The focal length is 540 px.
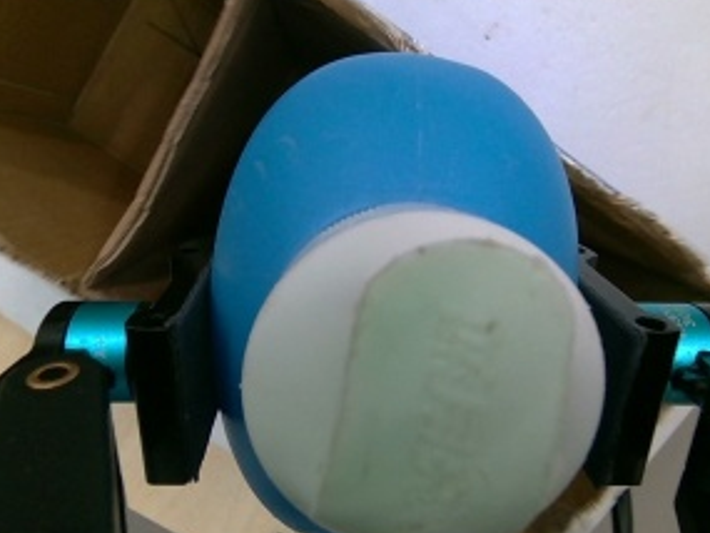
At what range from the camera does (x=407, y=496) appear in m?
0.06

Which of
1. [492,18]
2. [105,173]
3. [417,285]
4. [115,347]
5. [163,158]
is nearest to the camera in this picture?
[417,285]

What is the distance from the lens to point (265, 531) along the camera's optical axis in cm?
35.3

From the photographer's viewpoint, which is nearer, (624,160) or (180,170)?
(180,170)

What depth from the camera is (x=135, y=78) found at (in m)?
0.28

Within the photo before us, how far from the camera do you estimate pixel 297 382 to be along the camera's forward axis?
0.203ft

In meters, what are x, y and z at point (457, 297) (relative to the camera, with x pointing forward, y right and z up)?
(0.058, 0.011, -0.003)

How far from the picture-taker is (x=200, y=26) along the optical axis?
0.28 metres

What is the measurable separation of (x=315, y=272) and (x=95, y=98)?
0.28 m

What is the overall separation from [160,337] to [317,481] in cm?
3.0

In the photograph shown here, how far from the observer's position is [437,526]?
6.3 centimetres

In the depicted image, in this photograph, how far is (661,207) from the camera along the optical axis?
30.3 centimetres

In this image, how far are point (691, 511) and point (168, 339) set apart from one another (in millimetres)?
76

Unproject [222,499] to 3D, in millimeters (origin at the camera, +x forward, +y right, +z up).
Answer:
(348, -86, -151)

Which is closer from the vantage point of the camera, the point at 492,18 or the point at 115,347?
the point at 115,347

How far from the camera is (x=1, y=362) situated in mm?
331

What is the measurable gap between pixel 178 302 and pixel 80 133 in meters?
0.25

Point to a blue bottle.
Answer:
(387,212)
